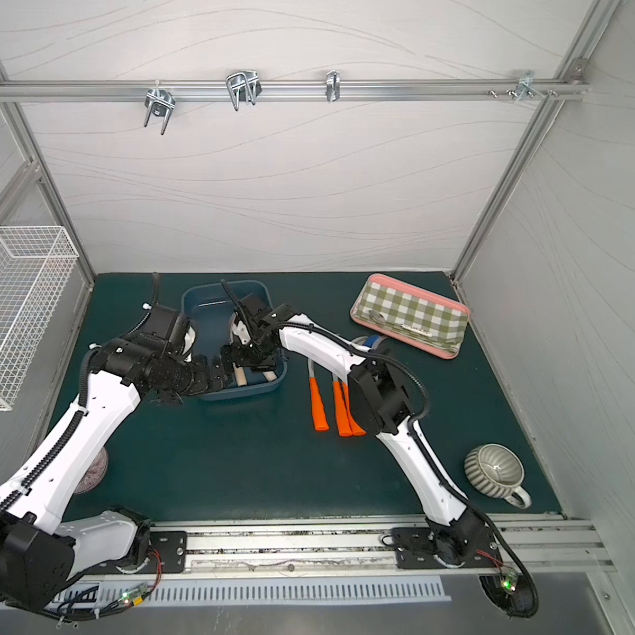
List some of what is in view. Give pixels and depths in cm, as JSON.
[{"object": "pink striped bowl", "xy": [97, 471], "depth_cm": 83.6}, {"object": "white vent strip", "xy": [159, 591], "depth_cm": 71.4}, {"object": "aluminium base rail", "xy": [238, 547], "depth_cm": 76.7}, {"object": "grey ribbed mug", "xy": [496, 470], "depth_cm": 84.7}, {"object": "pink tray with checkered cloth", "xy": [427, 320], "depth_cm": 112.0}]
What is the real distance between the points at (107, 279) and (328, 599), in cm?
102.1
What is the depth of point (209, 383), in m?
0.68
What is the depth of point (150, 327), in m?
0.59
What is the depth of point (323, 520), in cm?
81.4
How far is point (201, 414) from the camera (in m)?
0.94
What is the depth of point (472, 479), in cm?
80.6
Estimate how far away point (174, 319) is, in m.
0.60
